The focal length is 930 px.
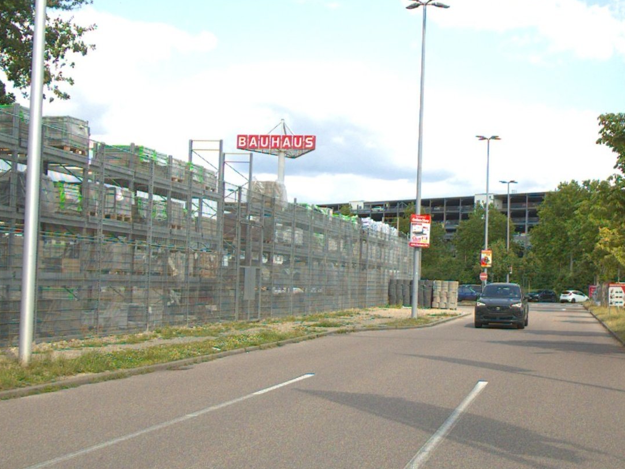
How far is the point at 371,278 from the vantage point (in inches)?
1980

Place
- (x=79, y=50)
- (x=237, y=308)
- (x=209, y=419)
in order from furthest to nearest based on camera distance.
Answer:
(x=237, y=308), (x=79, y=50), (x=209, y=419)

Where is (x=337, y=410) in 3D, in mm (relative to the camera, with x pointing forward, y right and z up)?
(11112, 301, -2003)

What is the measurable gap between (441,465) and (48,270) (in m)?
12.9

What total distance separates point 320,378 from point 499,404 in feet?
12.5

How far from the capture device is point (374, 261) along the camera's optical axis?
50.9 m

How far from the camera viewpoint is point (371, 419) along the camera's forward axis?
10451 millimetres

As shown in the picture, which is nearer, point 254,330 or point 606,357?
point 606,357

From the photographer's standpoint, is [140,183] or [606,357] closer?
[606,357]

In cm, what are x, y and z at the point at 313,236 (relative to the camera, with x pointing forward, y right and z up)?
(3827, 2, -9)

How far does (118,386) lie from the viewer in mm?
13745

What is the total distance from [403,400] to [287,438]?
3.37 metres

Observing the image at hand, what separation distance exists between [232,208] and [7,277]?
12.0 metres

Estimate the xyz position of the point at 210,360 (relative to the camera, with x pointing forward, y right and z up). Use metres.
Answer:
(18.58, -2.01, -2.38)

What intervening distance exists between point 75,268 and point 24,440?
12.1m

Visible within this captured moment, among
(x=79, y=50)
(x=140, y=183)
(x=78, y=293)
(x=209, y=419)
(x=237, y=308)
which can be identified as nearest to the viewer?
(x=209, y=419)

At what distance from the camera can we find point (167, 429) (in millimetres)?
9715

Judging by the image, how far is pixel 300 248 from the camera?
119 ft

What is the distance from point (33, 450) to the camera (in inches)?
330

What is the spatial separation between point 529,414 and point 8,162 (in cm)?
1112

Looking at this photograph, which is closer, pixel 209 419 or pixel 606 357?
pixel 209 419

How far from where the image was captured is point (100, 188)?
68.9 feet

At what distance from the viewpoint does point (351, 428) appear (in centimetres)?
977
